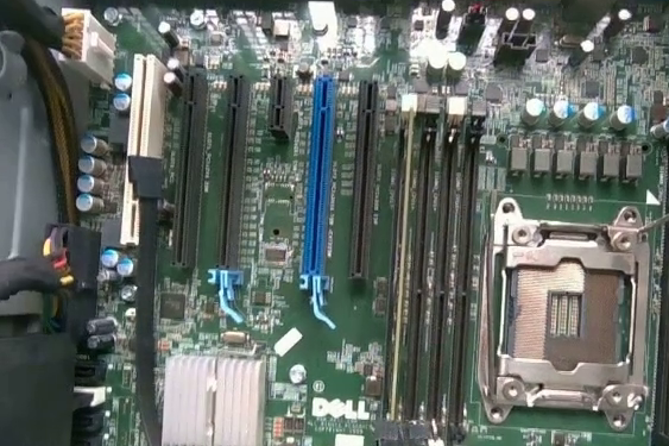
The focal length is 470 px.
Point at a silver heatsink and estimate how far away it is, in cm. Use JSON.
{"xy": [213, 410], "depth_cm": 21.1}
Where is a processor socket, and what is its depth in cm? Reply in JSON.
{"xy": [565, 286], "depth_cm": 21.3}
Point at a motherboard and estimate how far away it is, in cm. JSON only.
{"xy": [443, 226], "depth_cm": 21.6}
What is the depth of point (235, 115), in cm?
21.3
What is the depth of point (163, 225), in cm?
22.2
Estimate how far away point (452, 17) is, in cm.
21.8
